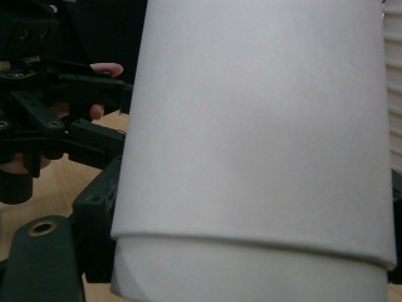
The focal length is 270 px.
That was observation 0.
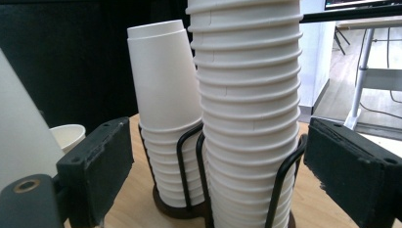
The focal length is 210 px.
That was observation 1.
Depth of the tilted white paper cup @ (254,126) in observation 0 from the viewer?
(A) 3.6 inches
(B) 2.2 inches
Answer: B
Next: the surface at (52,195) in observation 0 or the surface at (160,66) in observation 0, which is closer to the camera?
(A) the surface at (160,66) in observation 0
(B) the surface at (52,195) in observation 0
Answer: A
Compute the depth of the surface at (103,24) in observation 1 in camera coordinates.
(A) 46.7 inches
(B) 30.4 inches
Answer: A
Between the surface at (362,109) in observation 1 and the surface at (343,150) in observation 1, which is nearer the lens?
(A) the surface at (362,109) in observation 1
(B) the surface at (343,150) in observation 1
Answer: B
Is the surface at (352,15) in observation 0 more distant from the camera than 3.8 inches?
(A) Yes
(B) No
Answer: B
